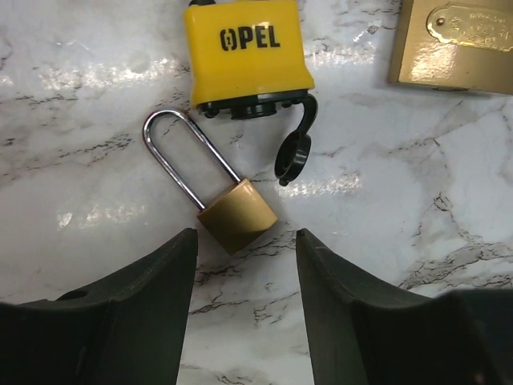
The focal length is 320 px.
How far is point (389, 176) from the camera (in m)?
0.167
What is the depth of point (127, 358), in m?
0.071
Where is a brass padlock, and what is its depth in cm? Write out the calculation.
Location: (237, 216)
Opposite edges: (155, 112), (255, 240)
Apparent size = √((255 − 155)² + (240 − 112)²) = 162 px
Real size ≈ 7.3 cm
Depth = focal length × real size / apparent size = 320 × 7.3 / 162 = 14.4 cm
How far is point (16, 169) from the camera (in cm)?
13.5
